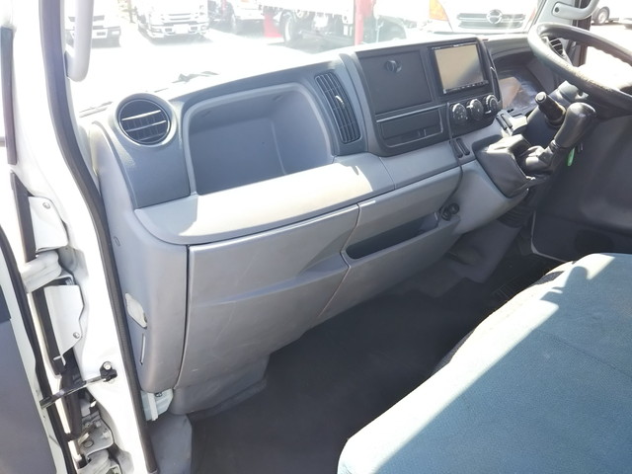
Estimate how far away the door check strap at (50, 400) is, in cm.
78.6
